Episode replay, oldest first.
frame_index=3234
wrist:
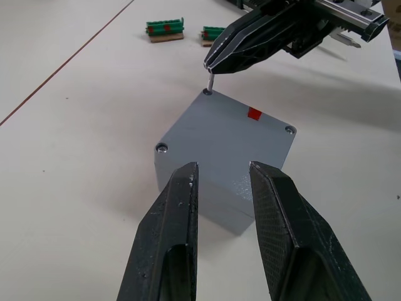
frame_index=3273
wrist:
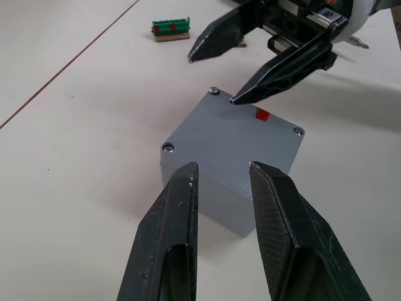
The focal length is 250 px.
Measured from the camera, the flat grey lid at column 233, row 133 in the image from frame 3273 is 160 millimetres away.
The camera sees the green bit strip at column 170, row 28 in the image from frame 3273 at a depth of 307 millimetres.
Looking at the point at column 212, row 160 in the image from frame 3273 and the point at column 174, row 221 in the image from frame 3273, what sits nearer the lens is the point at column 174, row 221 in the image from frame 3273.
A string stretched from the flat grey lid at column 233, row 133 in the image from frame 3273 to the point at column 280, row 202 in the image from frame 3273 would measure 95 millimetres.
